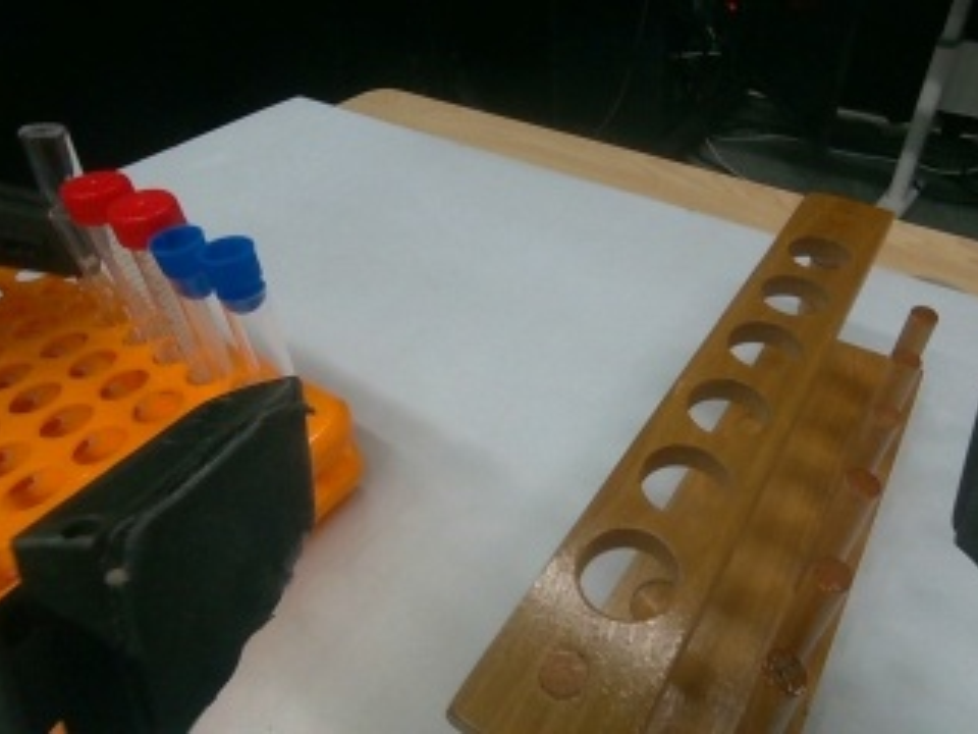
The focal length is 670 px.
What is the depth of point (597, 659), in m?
0.133
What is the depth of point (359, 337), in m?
0.347
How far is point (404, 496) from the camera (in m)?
0.270
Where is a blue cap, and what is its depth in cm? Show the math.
Position in the image: (175, 246)
Endpoints: (175, 229), (186, 295)
Size in the image = √((186 - 175)² + (295 - 229)²) = 67 px
Real size ≈ 2.1 cm
Depth = focal length · real size / size in the image = 670 · 2.1 / 67 = 21.0 cm
